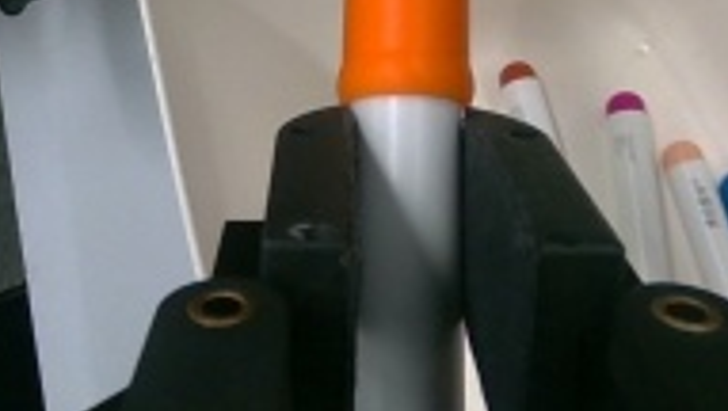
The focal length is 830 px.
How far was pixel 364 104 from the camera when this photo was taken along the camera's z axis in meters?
0.101

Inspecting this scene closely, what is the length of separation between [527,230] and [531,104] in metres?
0.247

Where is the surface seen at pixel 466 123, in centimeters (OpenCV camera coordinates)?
(1.2, -1.0, 10.1)

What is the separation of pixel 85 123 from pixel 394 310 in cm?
29.4

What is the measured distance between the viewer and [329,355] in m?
0.077

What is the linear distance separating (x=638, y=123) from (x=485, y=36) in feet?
0.217

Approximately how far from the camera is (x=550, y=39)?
0.326m

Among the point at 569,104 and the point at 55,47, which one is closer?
the point at 569,104

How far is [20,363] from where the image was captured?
1.521 ft

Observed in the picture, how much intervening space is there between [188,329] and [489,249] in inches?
1.34

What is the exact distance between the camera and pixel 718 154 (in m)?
0.308

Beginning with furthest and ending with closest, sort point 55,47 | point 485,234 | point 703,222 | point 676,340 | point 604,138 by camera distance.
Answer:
point 55,47, point 604,138, point 703,222, point 485,234, point 676,340

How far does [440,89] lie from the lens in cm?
9.9

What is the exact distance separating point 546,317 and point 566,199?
1.2 centimetres

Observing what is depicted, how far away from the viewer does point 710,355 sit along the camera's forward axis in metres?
0.066

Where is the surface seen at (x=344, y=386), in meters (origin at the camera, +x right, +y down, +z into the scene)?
(-0.002, 0.016, 0.079)

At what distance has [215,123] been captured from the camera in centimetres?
22.1

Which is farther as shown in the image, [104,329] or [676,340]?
[104,329]

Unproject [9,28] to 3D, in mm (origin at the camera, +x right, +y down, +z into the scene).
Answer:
(-166, -83, 374)

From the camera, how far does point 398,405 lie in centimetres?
9.3

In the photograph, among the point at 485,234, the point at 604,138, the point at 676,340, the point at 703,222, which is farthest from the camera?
the point at 604,138

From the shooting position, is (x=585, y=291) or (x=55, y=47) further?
(x=55, y=47)
